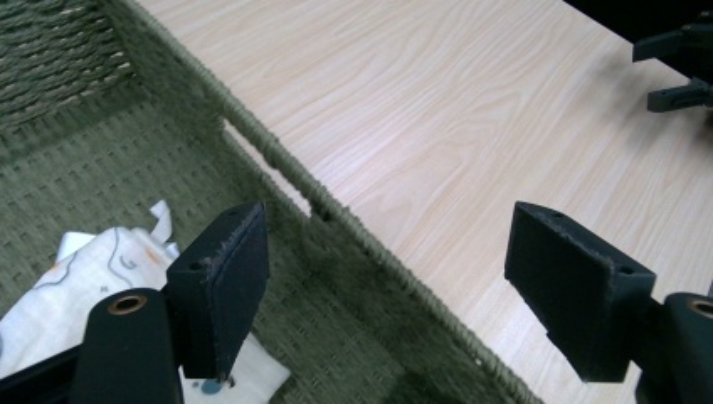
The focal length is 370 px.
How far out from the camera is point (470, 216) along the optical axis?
1.023 ft

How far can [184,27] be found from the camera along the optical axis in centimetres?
35.9

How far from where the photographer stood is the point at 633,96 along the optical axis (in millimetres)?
430

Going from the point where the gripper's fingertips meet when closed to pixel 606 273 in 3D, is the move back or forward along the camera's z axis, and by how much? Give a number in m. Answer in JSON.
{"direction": "back", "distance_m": 0.047}

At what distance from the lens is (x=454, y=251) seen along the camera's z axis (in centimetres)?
29.4

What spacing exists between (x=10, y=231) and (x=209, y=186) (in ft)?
0.419

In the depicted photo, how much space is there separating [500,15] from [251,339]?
1.563 feet

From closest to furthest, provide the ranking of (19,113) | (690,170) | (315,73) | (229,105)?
(229,105), (19,113), (315,73), (690,170)

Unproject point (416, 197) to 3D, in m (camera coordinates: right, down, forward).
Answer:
(0.051, -0.004, 0.311)

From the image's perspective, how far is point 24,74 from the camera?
0.256 m

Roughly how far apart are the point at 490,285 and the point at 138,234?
0.254m

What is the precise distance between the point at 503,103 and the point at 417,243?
7.82 inches

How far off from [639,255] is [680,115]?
22.2 cm

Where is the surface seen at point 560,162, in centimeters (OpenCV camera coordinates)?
(20.2, -3.9, 35.9)

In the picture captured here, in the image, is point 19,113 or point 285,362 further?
point 19,113

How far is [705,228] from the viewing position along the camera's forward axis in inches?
13.73

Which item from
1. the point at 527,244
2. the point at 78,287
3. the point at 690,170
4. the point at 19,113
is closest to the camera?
the point at 527,244

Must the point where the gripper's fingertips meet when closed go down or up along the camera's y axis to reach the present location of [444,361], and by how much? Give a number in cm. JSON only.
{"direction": "down", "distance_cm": 6.7}

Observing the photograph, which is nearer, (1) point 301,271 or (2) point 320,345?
(2) point 320,345

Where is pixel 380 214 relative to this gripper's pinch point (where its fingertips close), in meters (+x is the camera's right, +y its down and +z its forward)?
(0.010, 0.003, 0.184)

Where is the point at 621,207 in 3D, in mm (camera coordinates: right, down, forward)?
(251, 5, 344)

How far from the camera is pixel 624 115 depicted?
0.410m

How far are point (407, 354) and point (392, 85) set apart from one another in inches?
10.24

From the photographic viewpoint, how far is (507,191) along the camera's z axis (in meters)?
0.331

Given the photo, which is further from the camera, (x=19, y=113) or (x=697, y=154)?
(x=697, y=154)

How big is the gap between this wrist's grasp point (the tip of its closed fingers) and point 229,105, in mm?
109

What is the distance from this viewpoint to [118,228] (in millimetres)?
232
